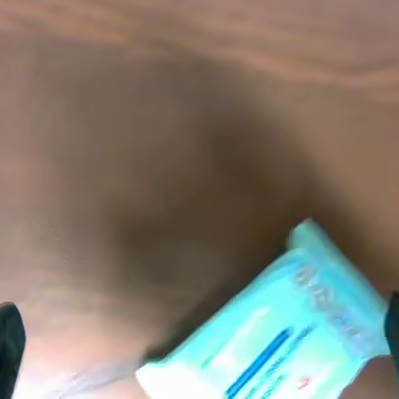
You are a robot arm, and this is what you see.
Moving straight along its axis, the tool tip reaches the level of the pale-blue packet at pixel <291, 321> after 77 mm.
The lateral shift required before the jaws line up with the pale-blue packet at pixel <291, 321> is 50 mm right.
